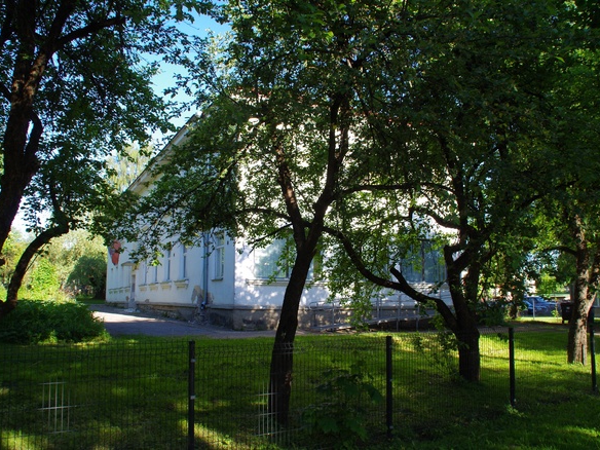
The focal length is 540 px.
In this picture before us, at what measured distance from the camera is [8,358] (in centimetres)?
624

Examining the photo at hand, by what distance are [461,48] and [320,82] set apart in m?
1.91

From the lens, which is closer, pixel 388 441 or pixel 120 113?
pixel 388 441

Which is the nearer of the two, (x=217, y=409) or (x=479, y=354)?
(x=217, y=409)

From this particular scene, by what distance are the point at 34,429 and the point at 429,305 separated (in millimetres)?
5862

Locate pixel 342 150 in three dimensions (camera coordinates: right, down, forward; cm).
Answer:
(61, -106, 775)

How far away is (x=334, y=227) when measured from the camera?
30.0 ft

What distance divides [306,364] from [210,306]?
10671mm

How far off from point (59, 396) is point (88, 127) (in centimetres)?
441

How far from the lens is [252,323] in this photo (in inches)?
715

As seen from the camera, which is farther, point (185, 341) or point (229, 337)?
point (229, 337)

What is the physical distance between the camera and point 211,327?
19.0 meters

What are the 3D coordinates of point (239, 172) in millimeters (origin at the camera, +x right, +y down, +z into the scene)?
(-994, -875, 8975)

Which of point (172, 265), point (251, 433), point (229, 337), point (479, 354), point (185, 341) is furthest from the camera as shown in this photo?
point (172, 265)

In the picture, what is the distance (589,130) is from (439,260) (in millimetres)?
3735

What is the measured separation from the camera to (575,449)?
6489 mm

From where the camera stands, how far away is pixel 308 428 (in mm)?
6644

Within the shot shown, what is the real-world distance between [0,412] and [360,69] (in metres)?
6.25

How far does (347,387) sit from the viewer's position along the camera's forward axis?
6259mm

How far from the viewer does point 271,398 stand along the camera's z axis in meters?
6.96

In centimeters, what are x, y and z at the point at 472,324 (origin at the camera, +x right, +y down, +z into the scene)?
(293, 169, 923)

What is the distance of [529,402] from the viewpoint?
9.13 meters

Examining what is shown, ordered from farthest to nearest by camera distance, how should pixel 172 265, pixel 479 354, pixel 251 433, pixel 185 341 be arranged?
pixel 172 265 > pixel 185 341 > pixel 479 354 > pixel 251 433
